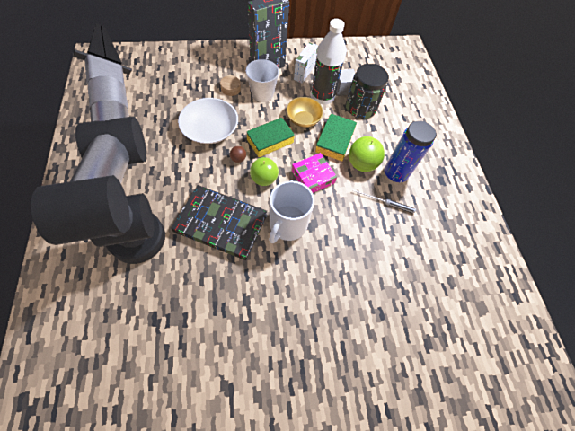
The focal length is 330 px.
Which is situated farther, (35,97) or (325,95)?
(35,97)

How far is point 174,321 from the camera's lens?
0.63 metres

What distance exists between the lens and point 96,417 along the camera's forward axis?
1.812 feet

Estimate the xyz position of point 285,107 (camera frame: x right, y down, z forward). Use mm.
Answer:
(-6, -295, 896)

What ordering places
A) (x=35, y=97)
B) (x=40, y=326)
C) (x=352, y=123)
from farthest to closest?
(x=35, y=97), (x=352, y=123), (x=40, y=326)

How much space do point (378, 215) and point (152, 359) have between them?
55.1 cm

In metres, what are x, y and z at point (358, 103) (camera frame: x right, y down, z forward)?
(0.182, -0.289, 0.850)

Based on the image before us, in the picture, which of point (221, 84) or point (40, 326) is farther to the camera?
point (221, 84)

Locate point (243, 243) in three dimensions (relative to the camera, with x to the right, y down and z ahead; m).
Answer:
(-0.091, 0.059, 0.688)

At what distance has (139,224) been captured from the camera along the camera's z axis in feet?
1.91

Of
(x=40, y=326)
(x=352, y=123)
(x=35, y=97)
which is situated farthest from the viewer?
(x=35, y=97)

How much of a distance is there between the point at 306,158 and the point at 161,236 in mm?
372

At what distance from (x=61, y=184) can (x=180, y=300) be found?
305mm

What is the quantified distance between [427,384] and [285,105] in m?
0.73

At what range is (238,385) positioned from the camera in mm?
587

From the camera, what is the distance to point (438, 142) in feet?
2.87

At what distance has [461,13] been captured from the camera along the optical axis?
2.32 metres

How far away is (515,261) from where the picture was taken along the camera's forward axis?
0.73 meters

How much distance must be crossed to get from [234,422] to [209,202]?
42.4cm

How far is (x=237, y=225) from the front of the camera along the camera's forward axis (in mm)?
706

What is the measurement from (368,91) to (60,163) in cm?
75.6

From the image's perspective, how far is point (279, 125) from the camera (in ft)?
2.71

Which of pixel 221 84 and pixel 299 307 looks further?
pixel 221 84
